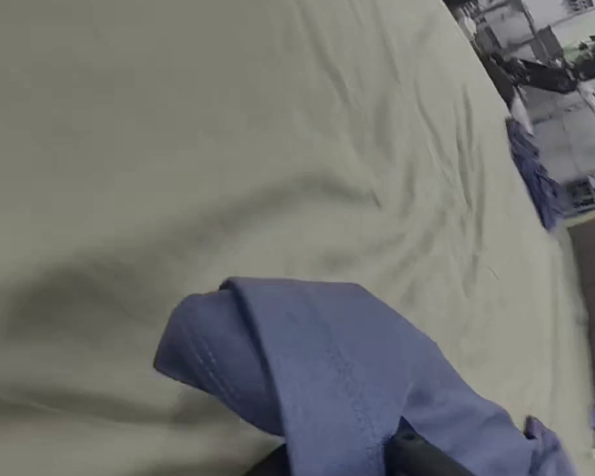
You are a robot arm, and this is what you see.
How far from the camera would you say the point at (357,73) is? No need to be exact.
Answer:
31 cm
camera to the point at (343,14) longer than camera to the point at (112,131)?
Answer:
yep
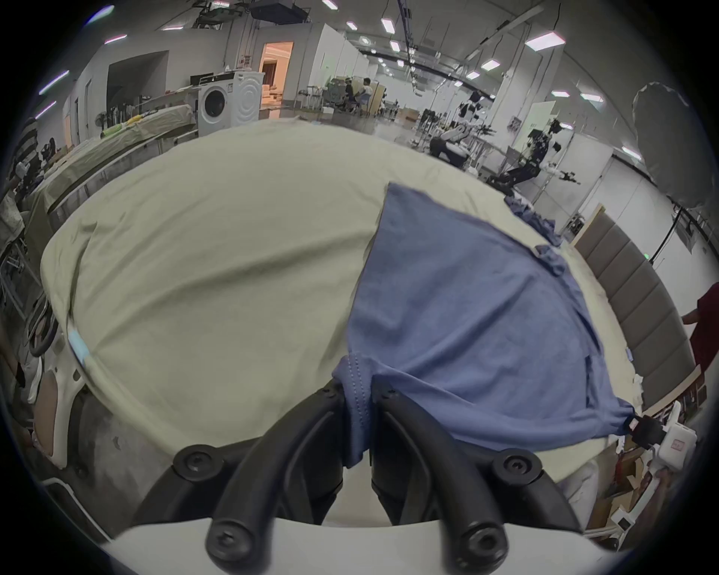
How far from the camera would you say the point at (463,123) is? No need to be exact.
Answer:
270 cm
camera to the point at (383,335) longer than camera to the point at (250,143)?
Answer:
nope
